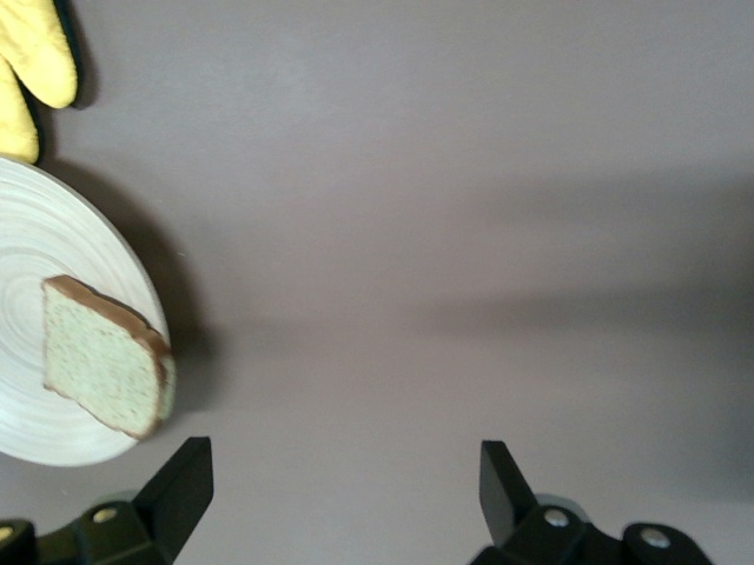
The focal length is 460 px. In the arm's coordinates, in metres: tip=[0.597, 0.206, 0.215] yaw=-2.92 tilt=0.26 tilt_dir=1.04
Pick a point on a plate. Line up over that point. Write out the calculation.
Plate: pixel (53, 232)
Going straight down, the gripper lands at: (411, 279)
Offset right in the image ≈ -0.295 m
Offset up in the image ≈ 0.038 m
Image right, in the arm's axes = (cos(yaw), sin(yaw)) = (cos(-2.92), sin(-2.92)) = (-0.976, -0.220)
Image up, in the arm's axes = (-sin(yaw), cos(yaw)) = (0.220, -0.976)
Move = offset right × image right + offset up × image up = -0.295 × (-0.976, -0.220) + 0.038 × (0.220, -0.976) = (0.296, 0.028) m
New position = tip + move = (0.597, 0.206) + (0.296, 0.028) = (0.893, 0.234) m
Length of the move = √(0.296² + 0.028²) = 0.297 m
Already lined up (within 0.02 m)? 0.297 ≥ 0.02, so no
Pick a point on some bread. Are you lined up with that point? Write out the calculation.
Bread: pixel (108, 361)
Going straight down, the gripper lands at: (411, 279)
Offset right in the image ≈ -0.251 m
Offset up in the image ≈ -0.068 m
Image right, in the arm's axes = (cos(yaw), sin(yaw)) = (cos(-2.92), sin(-2.92)) = (-0.976, -0.220)
Image up, in the arm's axes = (-sin(yaw), cos(yaw)) = (0.220, -0.976)
Move = offset right × image right + offset up × image up = -0.251 × (-0.976, -0.220) + (-0.068) × (0.220, -0.976) = (0.230, 0.122) m
New position = tip + move = (0.597, 0.206) + (0.230, 0.122) = (0.827, 0.328) m
Length of the move = √(0.230² + 0.122²) = 0.260 m
Lined up (within 0.02 m)? 0.260 ≥ 0.02, so no
